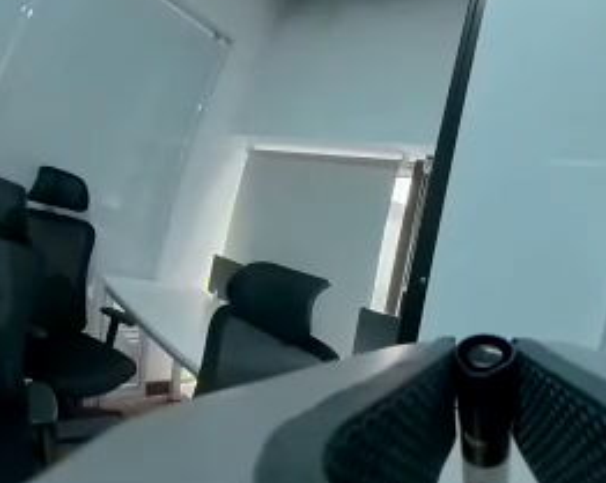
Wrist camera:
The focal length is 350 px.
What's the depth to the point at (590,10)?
The camera is 21 cm from the point at (590,10).
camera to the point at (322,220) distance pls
200 cm or so.
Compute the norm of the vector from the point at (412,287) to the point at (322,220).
It's about 169 cm.
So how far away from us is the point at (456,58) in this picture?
Approximately 31 cm.
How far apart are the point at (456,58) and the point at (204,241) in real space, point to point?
That's roughly 234 cm.
